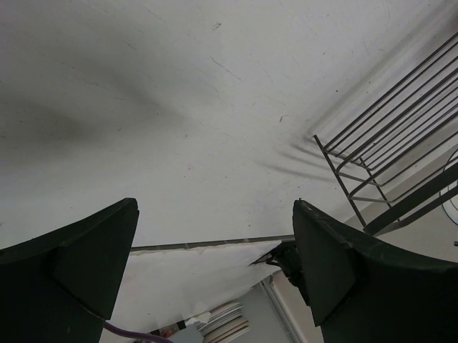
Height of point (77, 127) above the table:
0.0 inches
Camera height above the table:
5.3 inches
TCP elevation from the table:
2.9 inches
